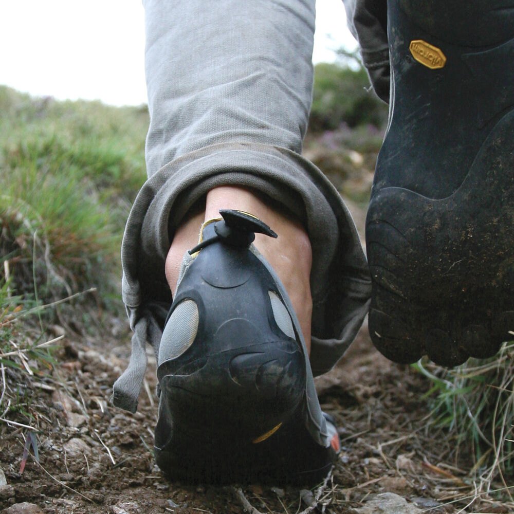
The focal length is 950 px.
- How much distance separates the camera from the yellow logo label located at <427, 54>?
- Close to 0.500 m.
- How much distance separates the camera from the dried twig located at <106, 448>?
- Close to 0.533 m.
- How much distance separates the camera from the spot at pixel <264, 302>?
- Close to 0.446 m.
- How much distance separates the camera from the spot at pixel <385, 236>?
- Close to 0.514 m.
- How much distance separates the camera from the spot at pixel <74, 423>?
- Close to 0.547 m.
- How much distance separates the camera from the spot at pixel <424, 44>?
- Close to 0.498 m.
